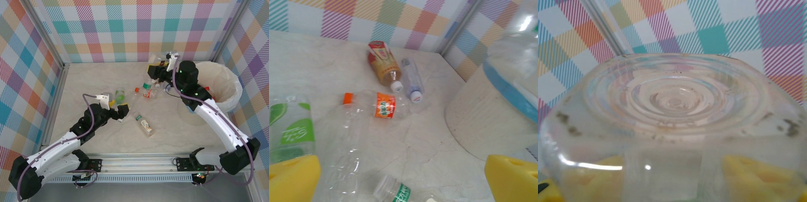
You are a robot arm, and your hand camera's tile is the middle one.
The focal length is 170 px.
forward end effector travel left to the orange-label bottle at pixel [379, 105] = 25 centimetres
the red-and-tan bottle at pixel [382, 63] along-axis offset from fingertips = 39 centimetres
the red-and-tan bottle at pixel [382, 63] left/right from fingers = 5 centimetres left
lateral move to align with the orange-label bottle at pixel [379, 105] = 5 centimetres left
